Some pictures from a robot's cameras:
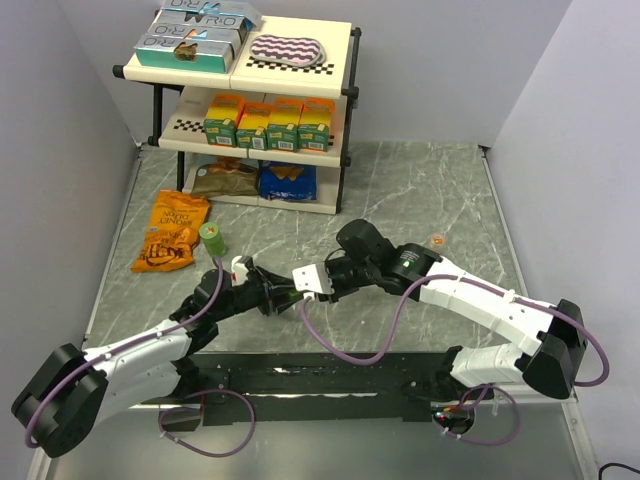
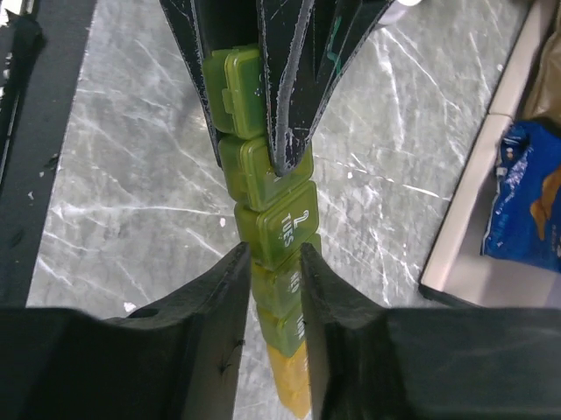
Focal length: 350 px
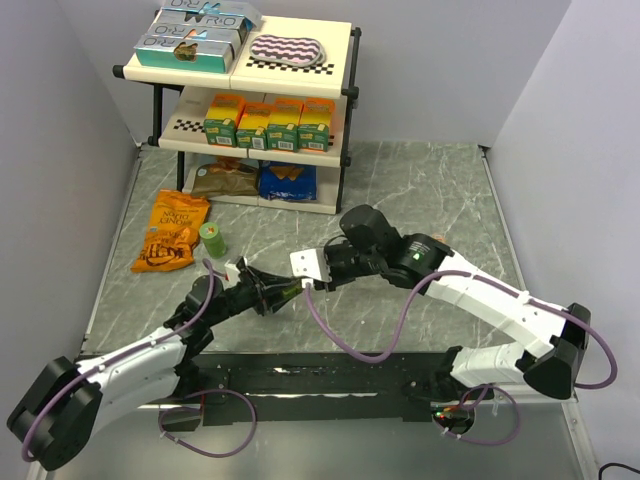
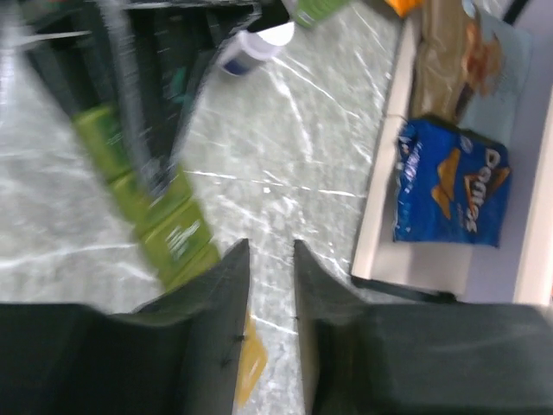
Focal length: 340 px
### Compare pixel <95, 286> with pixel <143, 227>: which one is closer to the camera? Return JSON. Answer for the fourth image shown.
{"result": "pixel <143, 227>"}

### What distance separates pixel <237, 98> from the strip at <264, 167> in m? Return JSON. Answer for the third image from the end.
{"result_m": 0.027}

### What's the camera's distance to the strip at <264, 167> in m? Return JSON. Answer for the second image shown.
{"result_m": 0.128}

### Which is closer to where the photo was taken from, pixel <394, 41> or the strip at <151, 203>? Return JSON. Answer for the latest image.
{"result": "strip at <151, 203>"}

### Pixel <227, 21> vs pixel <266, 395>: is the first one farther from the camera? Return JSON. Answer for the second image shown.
{"result": false}

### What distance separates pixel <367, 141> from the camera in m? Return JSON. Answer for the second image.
{"result_m": 0.366}

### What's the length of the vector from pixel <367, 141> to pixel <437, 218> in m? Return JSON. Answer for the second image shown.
{"result_m": 0.148}

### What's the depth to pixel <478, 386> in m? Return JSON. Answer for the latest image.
{"result_m": 0.030}

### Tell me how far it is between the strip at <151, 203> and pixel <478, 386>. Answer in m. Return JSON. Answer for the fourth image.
{"result_m": 0.154}

